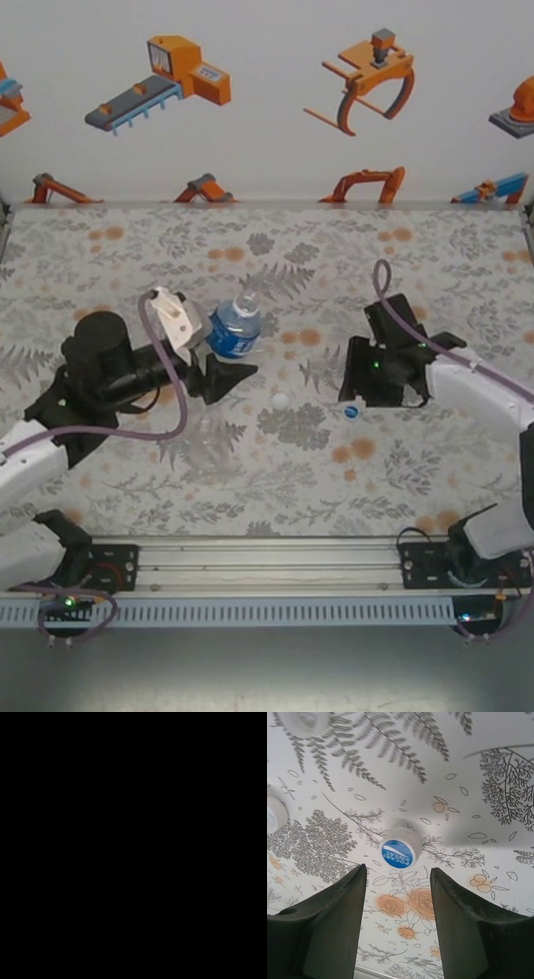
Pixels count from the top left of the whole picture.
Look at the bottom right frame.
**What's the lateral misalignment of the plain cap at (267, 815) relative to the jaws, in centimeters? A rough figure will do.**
For the plain cap at (267, 815): 12 centimeters to the left.

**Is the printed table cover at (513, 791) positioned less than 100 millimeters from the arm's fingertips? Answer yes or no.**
yes

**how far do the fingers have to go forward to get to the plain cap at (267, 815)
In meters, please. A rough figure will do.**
It's 0.06 meters.

